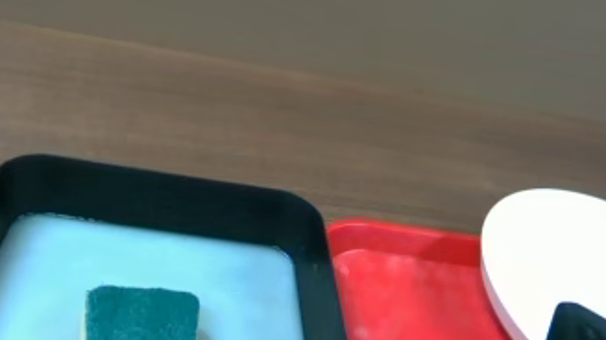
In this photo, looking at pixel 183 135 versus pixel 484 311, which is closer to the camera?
pixel 484 311

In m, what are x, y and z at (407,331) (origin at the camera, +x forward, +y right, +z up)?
(0.353, 0.058, -0.091)

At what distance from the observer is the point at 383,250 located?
1.324ft

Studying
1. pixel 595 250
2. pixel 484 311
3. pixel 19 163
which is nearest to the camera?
pixel 19 163

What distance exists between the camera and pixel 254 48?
611mm

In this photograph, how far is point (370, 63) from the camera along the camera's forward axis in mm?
633

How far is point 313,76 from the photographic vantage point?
62.1cm

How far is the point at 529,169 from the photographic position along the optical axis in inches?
22.14

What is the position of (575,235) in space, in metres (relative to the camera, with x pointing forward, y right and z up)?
(0.434, 0.186, -0.044)

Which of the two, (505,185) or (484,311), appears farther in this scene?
(505,185)

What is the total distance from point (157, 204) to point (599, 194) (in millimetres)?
399

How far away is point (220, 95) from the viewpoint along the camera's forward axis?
54.2 cm

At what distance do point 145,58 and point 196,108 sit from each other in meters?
0.100

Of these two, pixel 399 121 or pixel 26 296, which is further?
pixel 399 121

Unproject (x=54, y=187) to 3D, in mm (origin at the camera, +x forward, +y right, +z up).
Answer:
(345, -148, -10)

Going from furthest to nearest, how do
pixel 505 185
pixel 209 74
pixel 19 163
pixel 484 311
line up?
pixel 209 74, pixel 505 185, pixel 484 311, pixel 19 163

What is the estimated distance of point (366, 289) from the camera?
14.65 inches

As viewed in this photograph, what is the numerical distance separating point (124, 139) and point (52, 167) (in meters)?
0.109

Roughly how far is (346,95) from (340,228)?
0.789ft

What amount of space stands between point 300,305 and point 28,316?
5.68 inches

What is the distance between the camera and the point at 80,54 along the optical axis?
543mm

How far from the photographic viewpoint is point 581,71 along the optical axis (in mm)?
662

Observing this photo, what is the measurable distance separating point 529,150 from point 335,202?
0.248 metres
